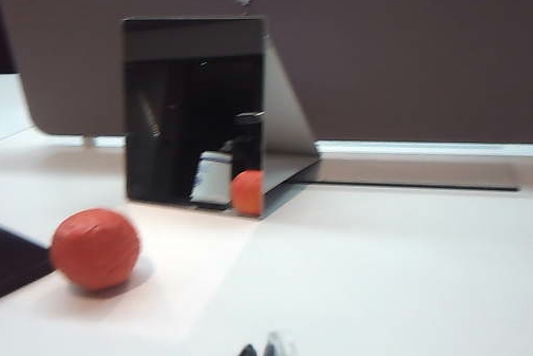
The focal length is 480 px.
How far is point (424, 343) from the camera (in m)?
0.360
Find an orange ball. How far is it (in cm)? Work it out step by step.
Position in the image: (95, 244)
Opposite edges: (56, 228), (133, 266)
Size in the image = sqrt((133 - 56)^2 + (266 - 228)^2) = 86 px
Real size ≈ 7.3 cm
Distance = focal length * real size / size in the image = 480 * 7.3 / 86 = 40.7 cm
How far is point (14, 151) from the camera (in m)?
0.839
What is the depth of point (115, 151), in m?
0.817
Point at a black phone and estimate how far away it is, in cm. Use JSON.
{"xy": [1, 261], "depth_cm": 47.6}
